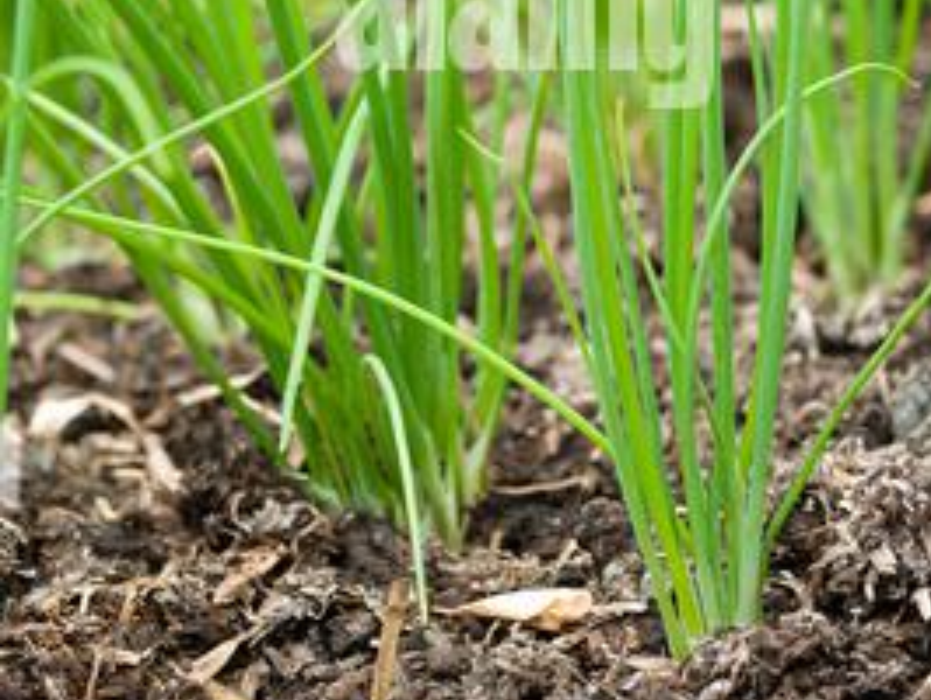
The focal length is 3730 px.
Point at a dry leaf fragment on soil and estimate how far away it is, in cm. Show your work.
Location: (533, 607)
Edge pixels: (442, 614), (593, 607)
Apparent size = √((593 - 442)² + (614 - 607)²) = 151 px
Actual size ≈ 2.3 cm
Distance = focal length · actual size / apparent size = 3730 · 2.3 / 151 = 56.8 cm
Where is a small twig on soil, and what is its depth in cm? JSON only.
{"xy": [386, 659], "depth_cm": 56.6}
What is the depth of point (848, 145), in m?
0.722
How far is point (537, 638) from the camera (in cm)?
57.6
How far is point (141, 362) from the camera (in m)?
0.699
